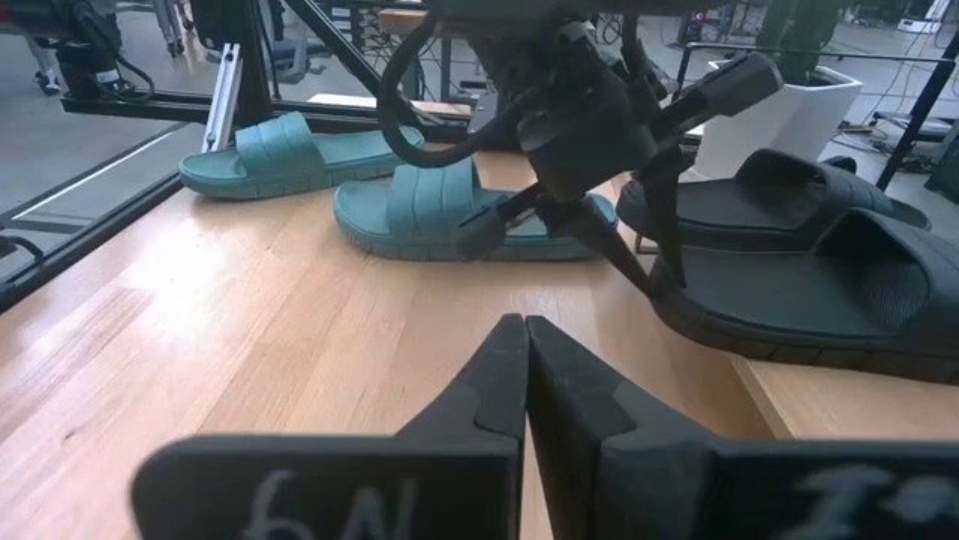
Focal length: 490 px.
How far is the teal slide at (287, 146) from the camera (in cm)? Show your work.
True size ≈ 8.1 cm
Opposite edges: (282, 117), (295, 193)
Size in the image = √((295 − 282)² + (193 − 117)²) = 77 px
Distance from the camera = focal length × true size / size in the image = 490 × 8.1 / 77 = 51.5 cm
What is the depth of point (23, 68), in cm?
358.2
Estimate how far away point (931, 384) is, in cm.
27.6
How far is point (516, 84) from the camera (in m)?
0.25
